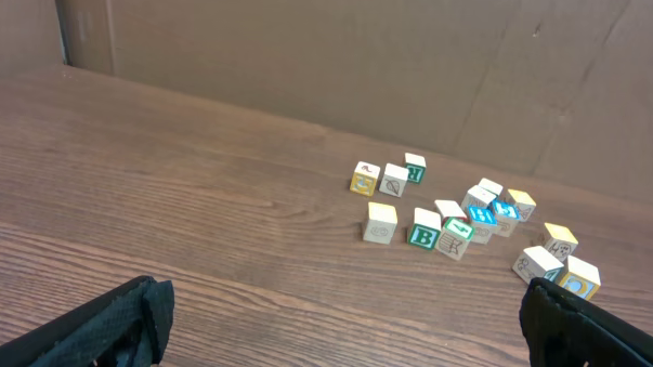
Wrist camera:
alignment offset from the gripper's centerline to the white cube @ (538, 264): Right by 8.3 inches; down by 6.7 inches.
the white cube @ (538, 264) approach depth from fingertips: 8.3 inches.
